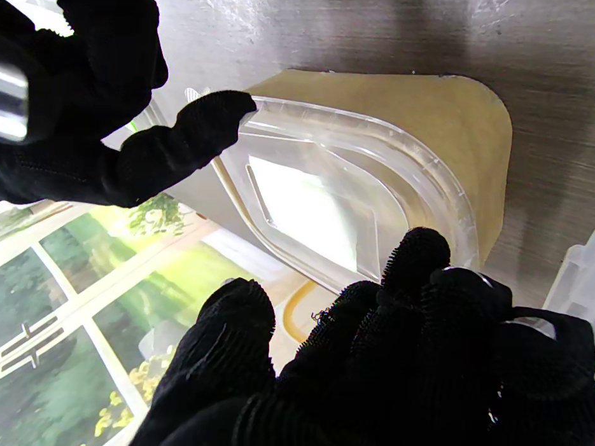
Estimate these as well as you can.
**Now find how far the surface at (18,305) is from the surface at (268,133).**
roughly 57.1 centimetres

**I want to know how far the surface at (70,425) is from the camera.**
roughly 33.0 centimetres

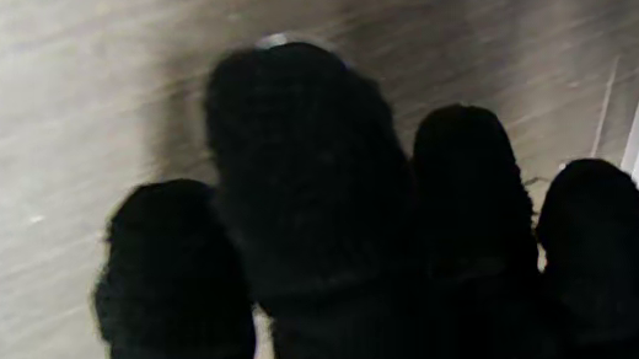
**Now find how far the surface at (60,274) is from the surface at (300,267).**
roughly 6.8 centimetres

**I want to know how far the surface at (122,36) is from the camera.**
roughly 10.8 centimetres

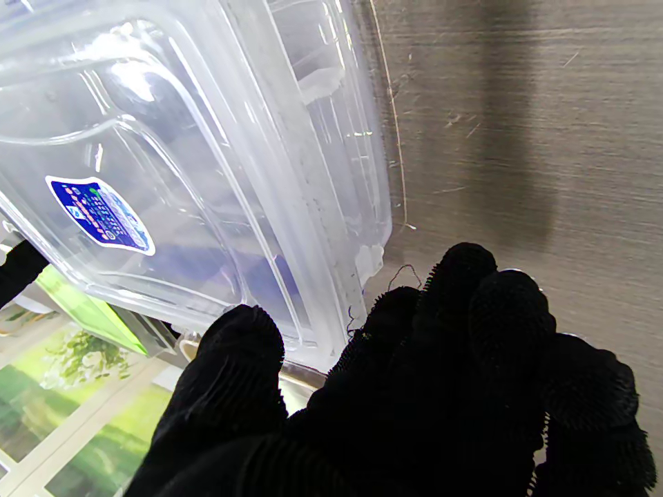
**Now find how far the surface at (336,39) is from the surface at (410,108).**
roughly 3.7 centimetres

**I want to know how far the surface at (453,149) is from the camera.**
roughly 14.7 centimetres

